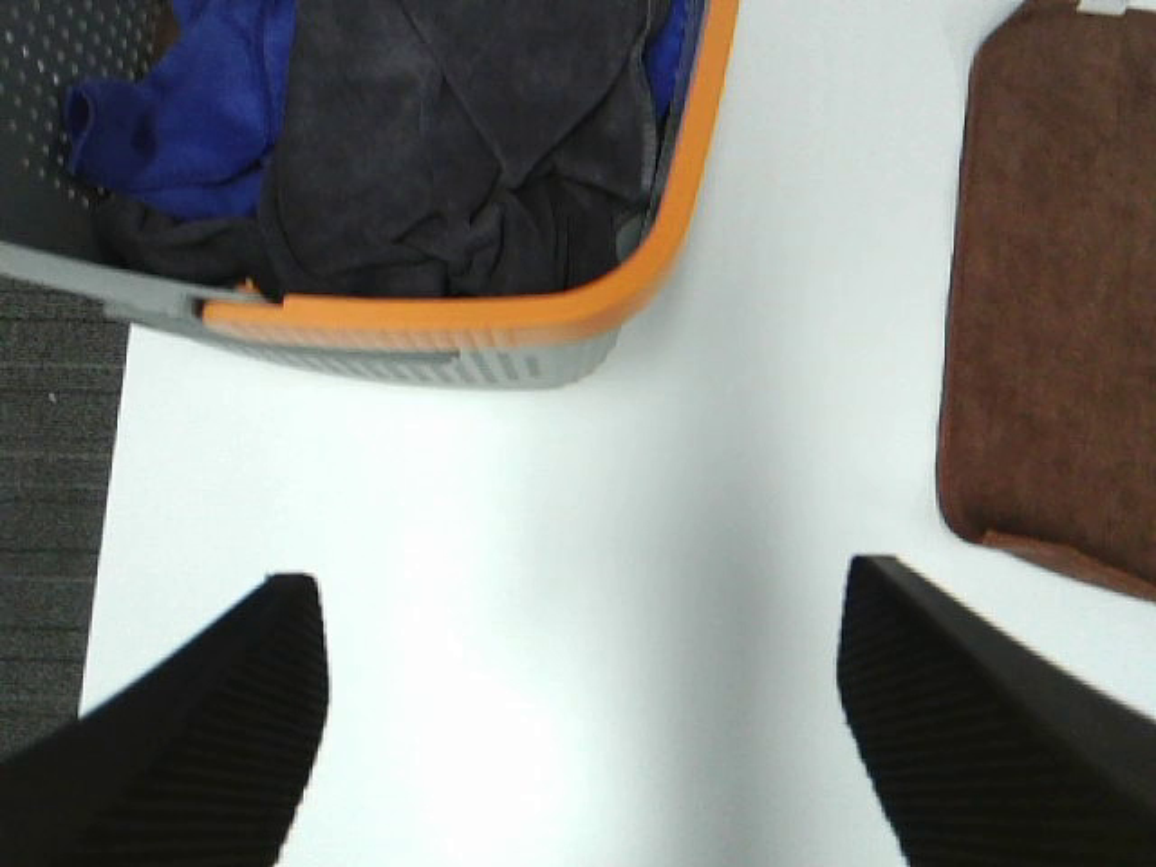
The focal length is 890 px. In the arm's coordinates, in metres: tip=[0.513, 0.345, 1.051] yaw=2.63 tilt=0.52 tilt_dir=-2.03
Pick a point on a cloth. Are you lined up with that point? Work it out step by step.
Cloth: pixel (177, 139)
Where the gripper would land: (579, 560)
Offset right in the image ≈ -0.182 m
Offset up in the image ≈ 0.186 m
Image right, in the arm's axes = (cos(yaw), sin(yaw)) = (cos(2.63), sin(2.63)) = (-0.872, 0.490)
Image up, in the arm's axes = (-sin(yaw), cos(yaw)) = (-0.490, -0.872)
Move = offset right × image right + offset up × image up = -0.182 × (-0.872, 0.490) + 0.186 × (-0.490, -0.872) = (0.068, -0.251) m
Goal = tip + move = (0.513, 0.345) + (0.068, -0.251) = (0.581, 0.094) m
Length of the move = √(0.068² + (-0.251)²) = 0.260 m
Lined up (within 0.02 m)? 0.260 ≥ 0.02, so no
